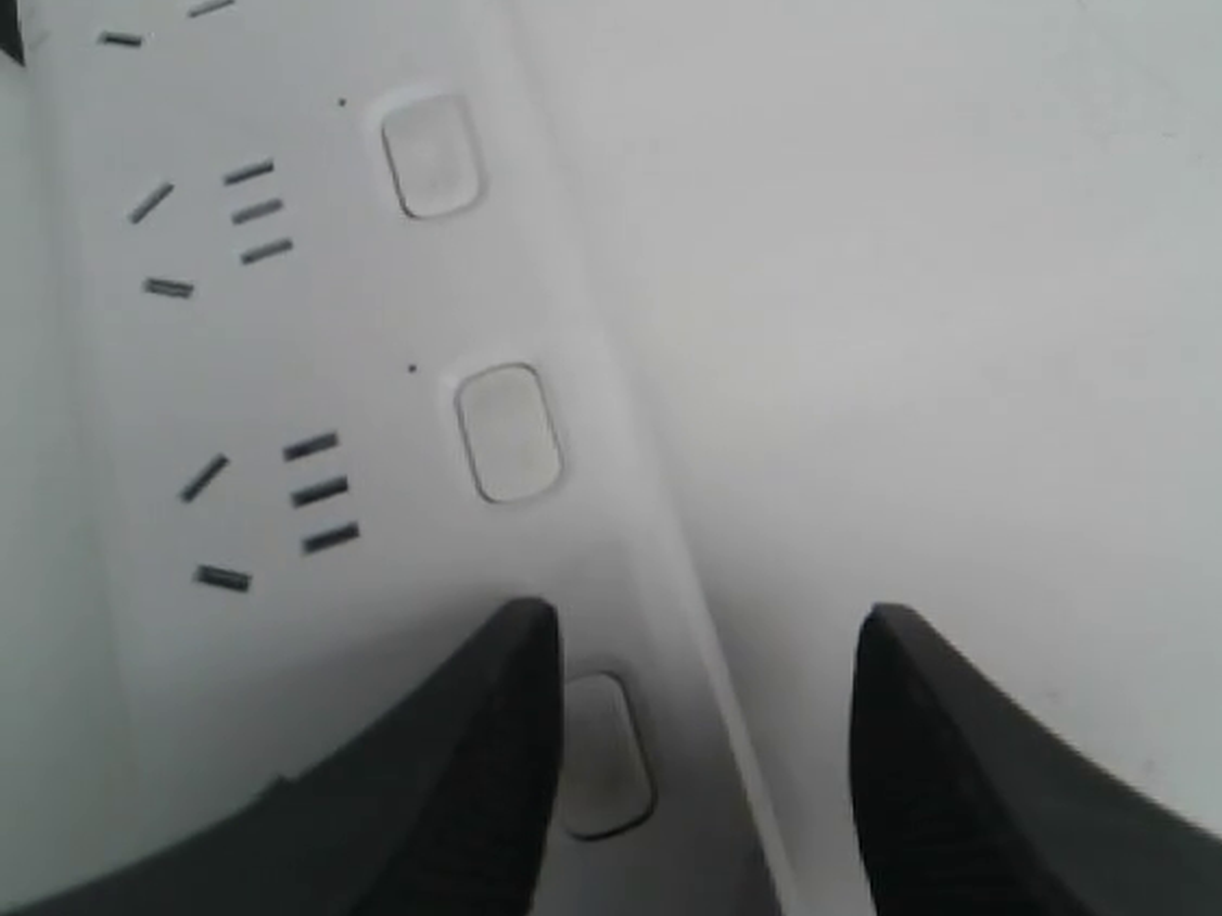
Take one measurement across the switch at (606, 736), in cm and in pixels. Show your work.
Real size ≈ 1.7 cm
Edge pixels: (606, 673), (606, 836)
Size in the image = 836 − 673 = 163 px
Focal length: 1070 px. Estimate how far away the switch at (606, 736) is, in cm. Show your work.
Distance from the camera = focal length × real size / size in the image = 1070 × 1.7 / 163 = 11.2 cm
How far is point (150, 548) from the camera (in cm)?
13.1
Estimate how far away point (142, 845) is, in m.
0.122
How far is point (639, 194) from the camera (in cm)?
16.5
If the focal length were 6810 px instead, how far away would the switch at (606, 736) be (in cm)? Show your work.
Distance from the camera = focal length × real size / size in the image = 6810 × 1.7 / 163 = 71.0 cm
